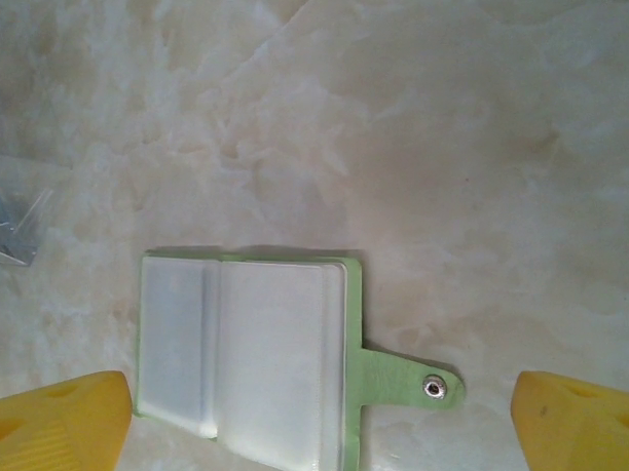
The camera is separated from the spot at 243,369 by 21 cm.
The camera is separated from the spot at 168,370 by 24 cm.
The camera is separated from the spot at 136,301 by 27 cm.
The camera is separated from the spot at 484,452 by 15 cm.
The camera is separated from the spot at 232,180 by 23 cm.
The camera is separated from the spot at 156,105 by 27 cm.
